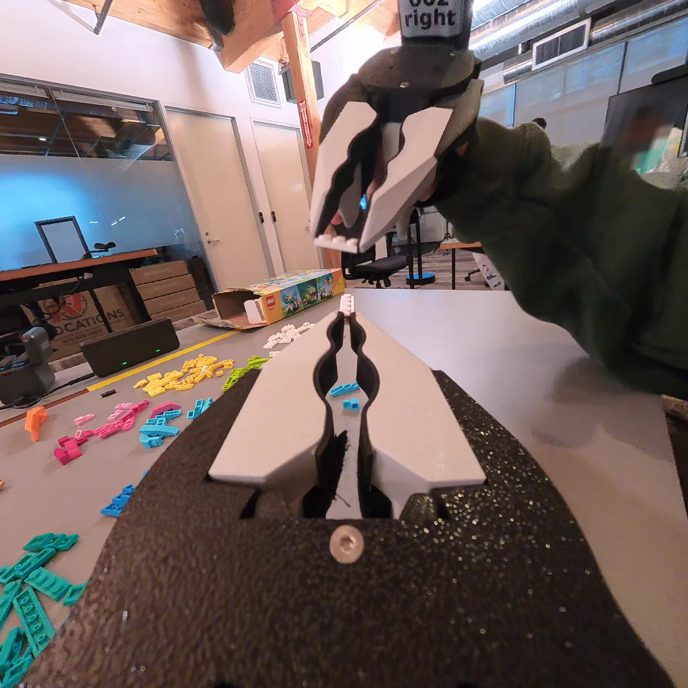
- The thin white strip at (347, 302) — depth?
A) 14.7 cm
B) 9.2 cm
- A
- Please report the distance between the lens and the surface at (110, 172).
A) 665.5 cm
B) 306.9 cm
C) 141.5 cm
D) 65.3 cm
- B
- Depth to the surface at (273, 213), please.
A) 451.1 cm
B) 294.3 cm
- A
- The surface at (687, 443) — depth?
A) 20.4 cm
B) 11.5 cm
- A
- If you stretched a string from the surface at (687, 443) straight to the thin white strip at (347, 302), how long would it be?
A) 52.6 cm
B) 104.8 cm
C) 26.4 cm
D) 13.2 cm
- C
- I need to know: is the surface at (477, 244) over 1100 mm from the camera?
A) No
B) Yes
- B
